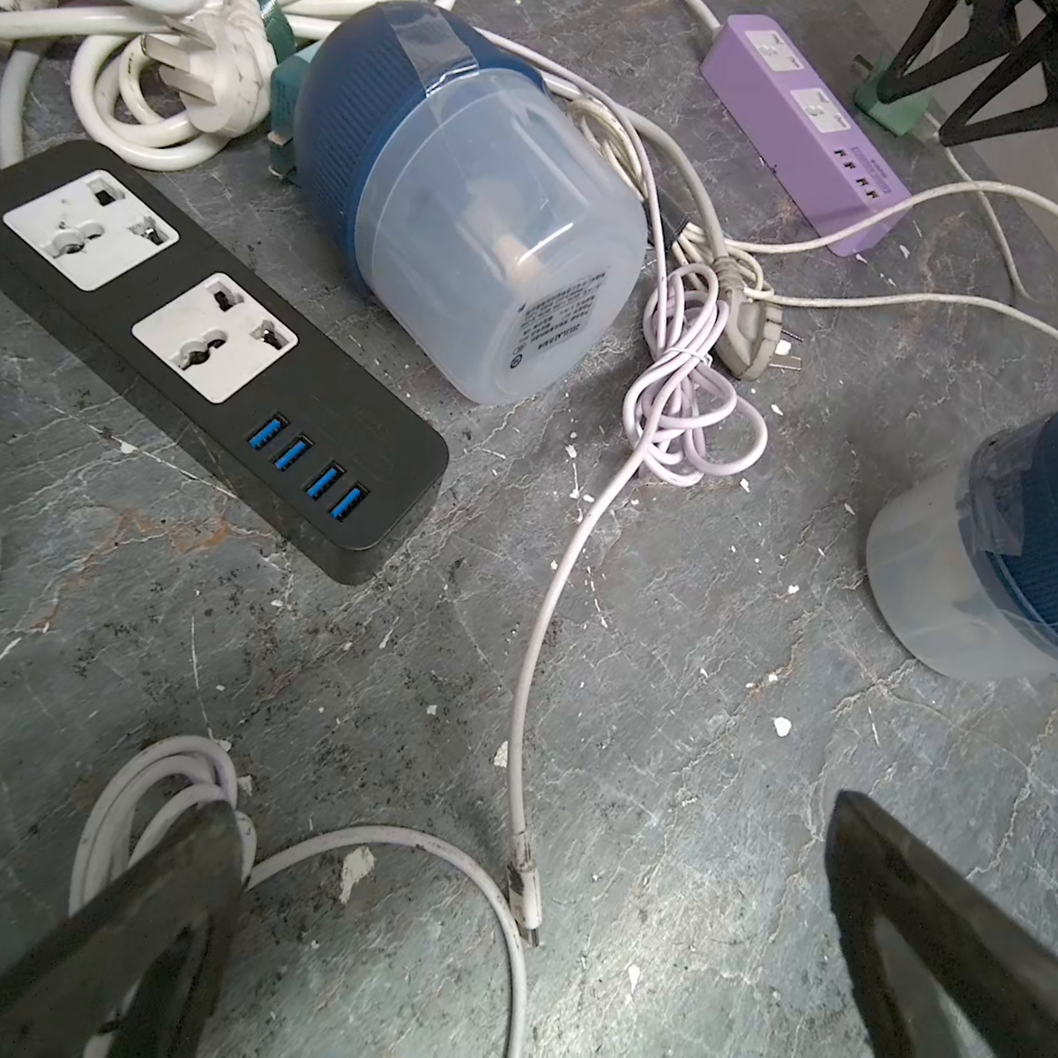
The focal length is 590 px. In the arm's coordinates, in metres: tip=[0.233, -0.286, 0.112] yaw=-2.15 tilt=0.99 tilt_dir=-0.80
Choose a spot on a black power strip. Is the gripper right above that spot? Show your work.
Black power strip: pixel (99, 255)
Spot straight below the gripper: (435, 840)
Offset right in the picture ≈ -0.119 m
Offset up in the picture ≈ 0.147 m
Picture right, in the arm's axes = (cos(yaw), sin(yaw)) = (cos(-2.15), sin(-2.15)) = (-0.547, -0.837)
Picture up, in the arm's axes = (-sin(yaw), cos(yaw)) = (0.837, -0.547)
Move = offset right × picture right + offset up × picture up = -0.119 × (-0.547, -0.837) + 0.147 × (0.837, -0.547) = (0.188, 0.019) m
Goal = tip + move = (0.233, -0.286) + (0.188, 0.019) = (0.421, -0.267) m
Distance to move = √(0.188² + 0.019²) = 0.189 m
Lined up (within 0.02 m)? 0.189 ≥ 0.02, so no
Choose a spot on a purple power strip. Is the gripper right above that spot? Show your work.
Purple power strip: pixel (810, 141)
Spot straight below the gripper: (435, 840)
Offset right in the picture ≈ 0.194 m
Offset up in the picture ≈ 0.347 m
Picture right, in the arm's axes = (cos(yaw), sin(yaw)) = (cos(-2.15), sin(-2.15)) = (-0.547, -0.837)
Picture up, in the arm's axes = (-sin(yaw), cos(yaw)) = (0.837, -0.547)
Move = offset right × picture right + offset up × picture up = 0.194 × (-0.547, -0.837) + 0.347 × (0.837, -0.547) = (0.184, -0.352) m
Goal = tip + move = (0.233, -0.286) + (0.184, -0.352) = (0.417, -0.638) m
Distance to move = √(0.184² + (-0.352)²) = 0.397 m
Lined up (within 0.02 m)? 0.397 ≥ 0.02, so no
